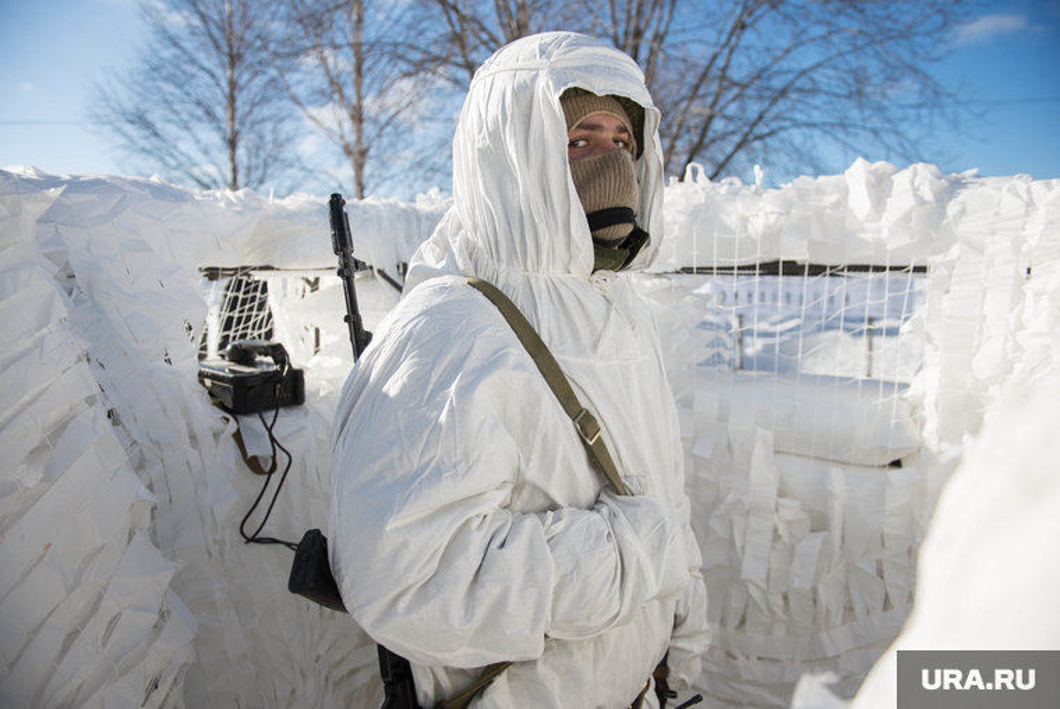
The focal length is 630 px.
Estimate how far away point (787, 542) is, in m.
1.602
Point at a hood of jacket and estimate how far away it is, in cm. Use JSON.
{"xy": [534, 166], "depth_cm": 84.1}
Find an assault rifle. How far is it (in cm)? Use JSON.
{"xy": [347, 271], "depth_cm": 119.2}
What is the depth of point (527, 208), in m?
0.839
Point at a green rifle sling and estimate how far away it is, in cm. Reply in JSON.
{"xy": [557, 381], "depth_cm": 78.0}
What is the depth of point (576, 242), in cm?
84.8
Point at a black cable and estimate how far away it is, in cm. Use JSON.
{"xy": [269, 471], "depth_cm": 121.9}
